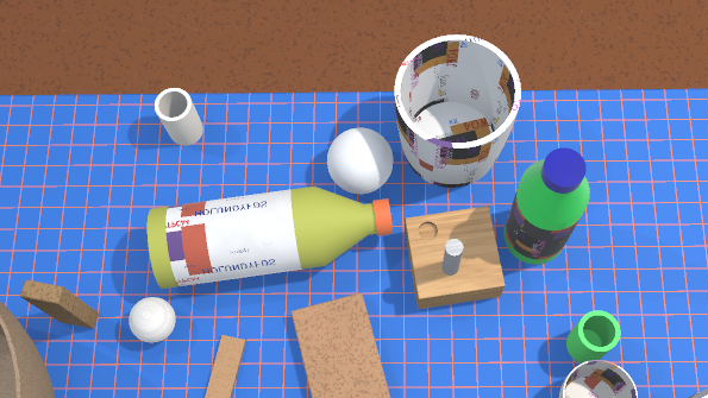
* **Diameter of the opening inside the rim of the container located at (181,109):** 2.5 centimeters
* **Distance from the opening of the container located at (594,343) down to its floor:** 5.2 centimeters
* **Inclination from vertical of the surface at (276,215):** 86 deg
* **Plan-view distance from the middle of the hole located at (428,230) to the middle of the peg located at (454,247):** 3.6 centimeters
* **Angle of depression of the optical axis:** 70 deg
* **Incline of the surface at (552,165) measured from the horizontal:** 0 deg
